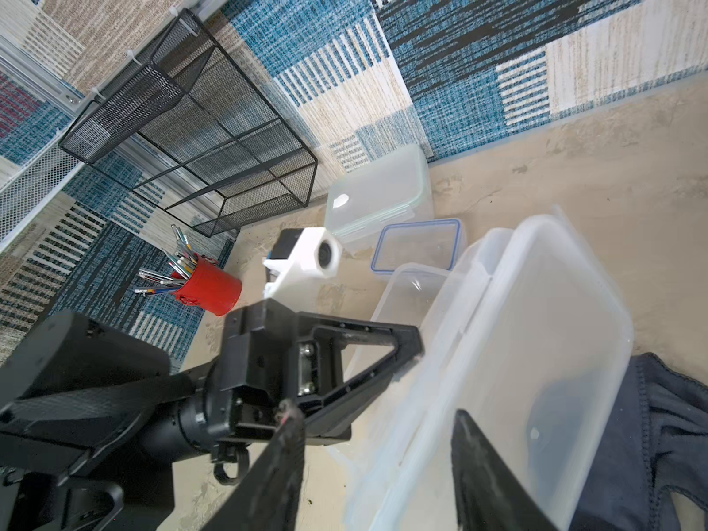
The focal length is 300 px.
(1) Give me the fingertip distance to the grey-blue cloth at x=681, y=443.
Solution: 306 millimetres.
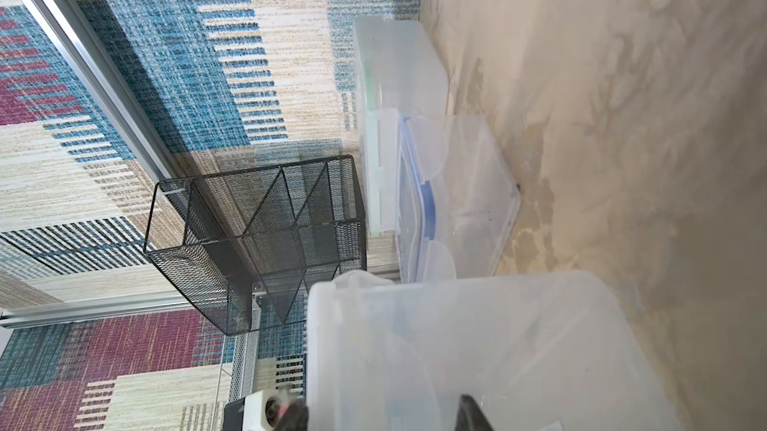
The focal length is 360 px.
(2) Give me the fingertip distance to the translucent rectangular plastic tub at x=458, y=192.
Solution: 119 millimetres.
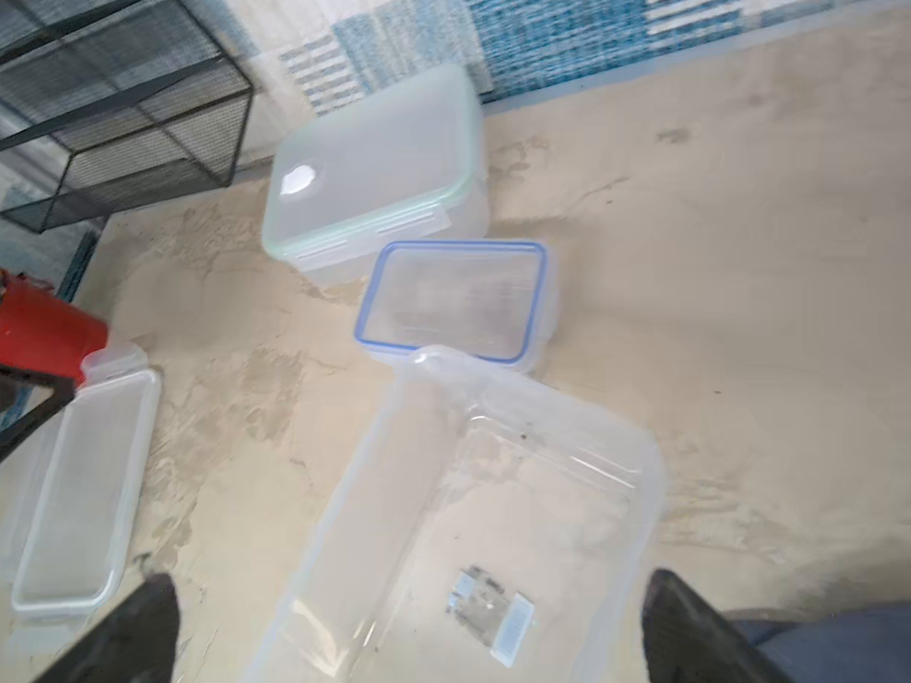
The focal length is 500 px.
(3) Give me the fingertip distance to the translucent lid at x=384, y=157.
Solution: 364 millimetres.
